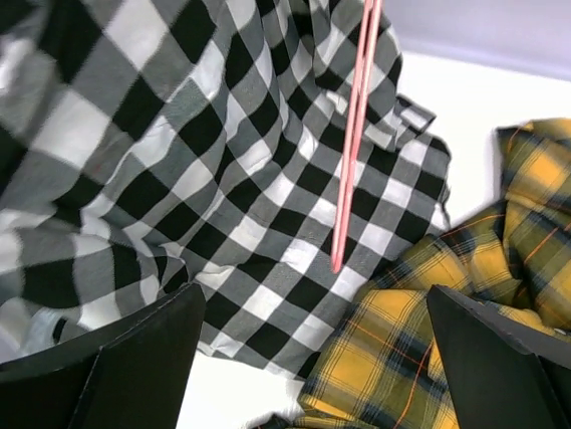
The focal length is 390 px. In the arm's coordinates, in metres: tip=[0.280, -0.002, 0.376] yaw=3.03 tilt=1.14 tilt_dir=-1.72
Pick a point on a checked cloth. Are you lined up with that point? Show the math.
Checked cloth: at (173, 129)
Where the gripper would land if lowered vertically: (295, 336)
Error right in the image: about -0.112 m
Error up in the image: about 0.157 m
Image right, in the arm's axes = (cos(yaw), sin(yaw)) = (cos(3.03), sin(3.03)) = (-0.994, 0.111)
Image up, in the arm's axes = (-sin(yaw), cos(yaw)) = (-0.111, -0.994)
Move = error right * image right + error up * image up = -0.112 * (-0.994, 0.111) + 0.157 * (-0.111, -0.994) = (0.094, -0.168) m
Target = tip + move = (0.280, -0.002) + (0.094, -0.168) = (0.374, -0.170) m
Distance to move = sqrt(0.094^2 + (-0.168)^2) = 0.193 m
Lined up (within 0.02 m)? 0.193 >= 0.02, so no
